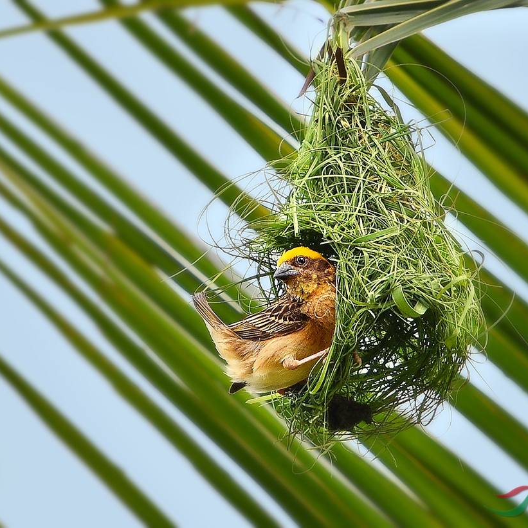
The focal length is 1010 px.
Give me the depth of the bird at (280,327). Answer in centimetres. 57.9 centimeters
